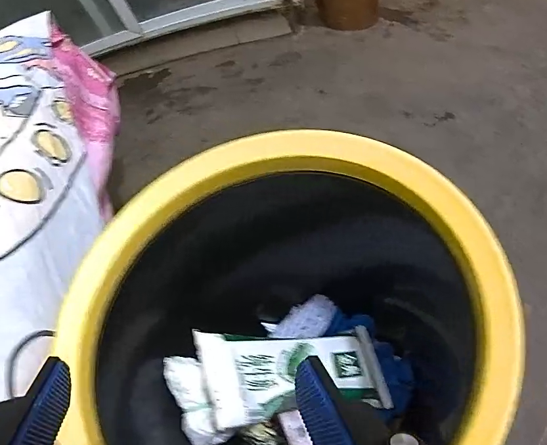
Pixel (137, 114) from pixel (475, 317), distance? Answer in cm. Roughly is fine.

117 cm

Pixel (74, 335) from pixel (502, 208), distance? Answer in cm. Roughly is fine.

79 cm

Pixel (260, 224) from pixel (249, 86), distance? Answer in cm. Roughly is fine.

89 cm

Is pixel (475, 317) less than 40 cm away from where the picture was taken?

yes

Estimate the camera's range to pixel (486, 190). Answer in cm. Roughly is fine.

76 cm

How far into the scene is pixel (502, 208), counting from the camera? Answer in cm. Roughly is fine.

73 cm

